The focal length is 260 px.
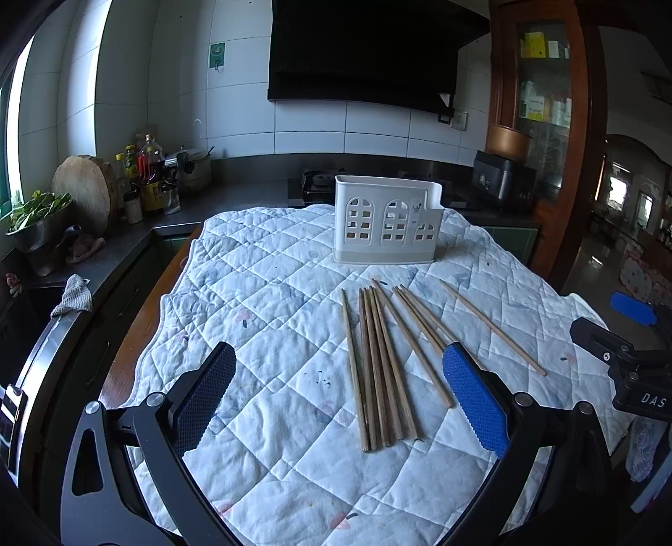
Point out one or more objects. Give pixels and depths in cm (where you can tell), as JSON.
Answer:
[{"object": "steel bowl", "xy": [35, 234]}, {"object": "white plastic utensil holder", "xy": [387, 219], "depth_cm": 41.9}, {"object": "quilted cloth", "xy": [269, 303], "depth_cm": 35.6}]

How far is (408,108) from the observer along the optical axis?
1080mm

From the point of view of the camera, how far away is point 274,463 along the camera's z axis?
172 mm

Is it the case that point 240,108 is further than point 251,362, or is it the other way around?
point 240,108

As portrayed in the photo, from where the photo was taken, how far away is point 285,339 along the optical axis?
29.9cm

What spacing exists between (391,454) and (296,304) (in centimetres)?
23.3

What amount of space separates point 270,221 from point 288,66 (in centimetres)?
76.1

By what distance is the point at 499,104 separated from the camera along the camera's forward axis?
1031 millimetres

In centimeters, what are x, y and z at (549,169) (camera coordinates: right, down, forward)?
(105.6, -50.9, 90.0)

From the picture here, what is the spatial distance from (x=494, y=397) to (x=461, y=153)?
1.524 metres

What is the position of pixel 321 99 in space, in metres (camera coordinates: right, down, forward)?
(-0.077, -0.755, 0.957)

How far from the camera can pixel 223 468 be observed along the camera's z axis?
158 mm

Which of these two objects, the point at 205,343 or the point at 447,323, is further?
the point at 447,323

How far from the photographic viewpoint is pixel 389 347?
11.39 inches

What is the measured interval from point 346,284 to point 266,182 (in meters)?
0.847

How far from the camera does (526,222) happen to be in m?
0.917

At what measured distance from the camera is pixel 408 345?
0.298 metres

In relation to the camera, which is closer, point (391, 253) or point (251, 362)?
point (251, 362)
